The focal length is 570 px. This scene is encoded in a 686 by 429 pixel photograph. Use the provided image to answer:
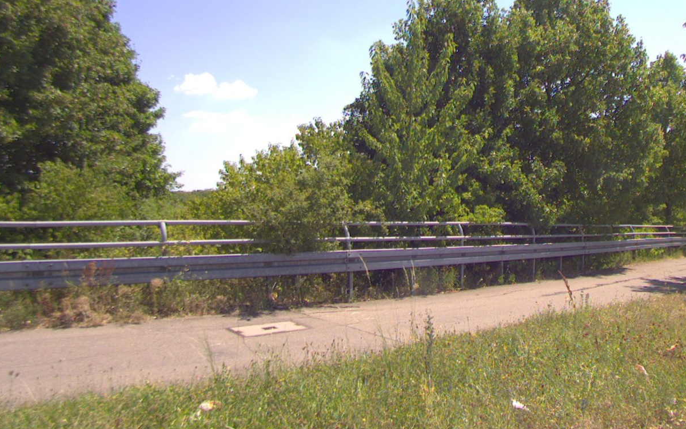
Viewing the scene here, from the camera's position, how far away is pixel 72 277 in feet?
22.7

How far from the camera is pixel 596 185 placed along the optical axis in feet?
47.8

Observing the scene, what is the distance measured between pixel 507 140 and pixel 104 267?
31.7 ft

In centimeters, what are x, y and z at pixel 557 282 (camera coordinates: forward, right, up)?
(1108, 434, -133)

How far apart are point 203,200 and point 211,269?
3.34 meters

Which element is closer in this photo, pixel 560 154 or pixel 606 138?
pixel 606 138

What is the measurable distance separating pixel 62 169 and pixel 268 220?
11.4ft

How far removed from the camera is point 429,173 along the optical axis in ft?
37.4

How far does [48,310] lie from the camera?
6738 millimetres

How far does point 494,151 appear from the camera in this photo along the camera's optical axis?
38.7 ft

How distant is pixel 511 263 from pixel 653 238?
8.75 meters

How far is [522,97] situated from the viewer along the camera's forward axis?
43.7 feet

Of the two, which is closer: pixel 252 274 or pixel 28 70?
pixel 252 274

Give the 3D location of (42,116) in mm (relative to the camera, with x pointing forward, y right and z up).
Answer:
(9040, -4427, 1406)

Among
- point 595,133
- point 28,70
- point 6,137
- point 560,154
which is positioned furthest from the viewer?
point 560,154

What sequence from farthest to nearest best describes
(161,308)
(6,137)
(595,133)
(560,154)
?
(560,154) → (595,133) → (6,137) → (161,308)

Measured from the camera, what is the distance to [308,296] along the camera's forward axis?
863cm

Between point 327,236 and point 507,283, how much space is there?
422cm

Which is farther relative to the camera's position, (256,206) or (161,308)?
(256,206)

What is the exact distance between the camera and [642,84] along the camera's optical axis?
1438 centimetres

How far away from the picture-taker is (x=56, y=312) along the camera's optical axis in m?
6.53

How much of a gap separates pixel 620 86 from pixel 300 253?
1066cm

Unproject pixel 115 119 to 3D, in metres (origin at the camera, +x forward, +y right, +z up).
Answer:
(12.55, -4.71, 1.92)
